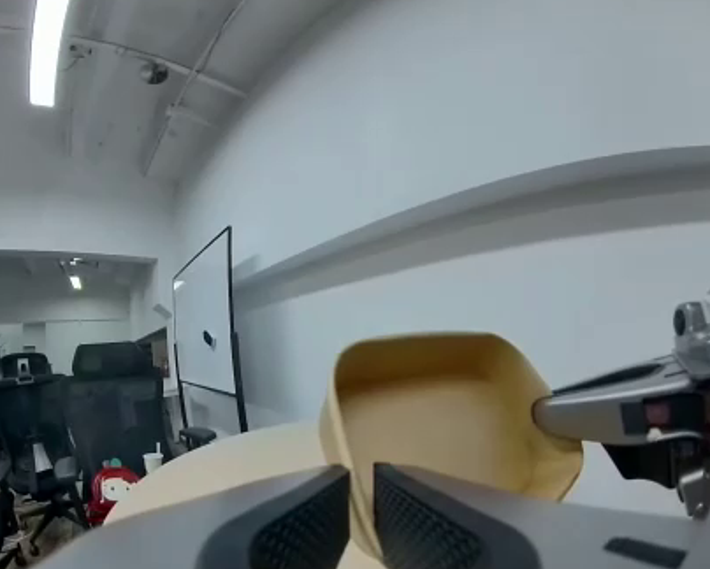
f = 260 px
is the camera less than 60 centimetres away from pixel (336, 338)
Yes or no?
no

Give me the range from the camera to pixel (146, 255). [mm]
I'd say 2475 millimetres.

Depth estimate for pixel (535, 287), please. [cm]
About 72.1 centimetres from the camera.

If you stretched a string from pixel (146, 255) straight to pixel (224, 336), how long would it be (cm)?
approx 205.2 centimetres

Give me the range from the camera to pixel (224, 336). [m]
That's 1.289 metres.

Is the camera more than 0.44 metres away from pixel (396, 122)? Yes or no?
yes

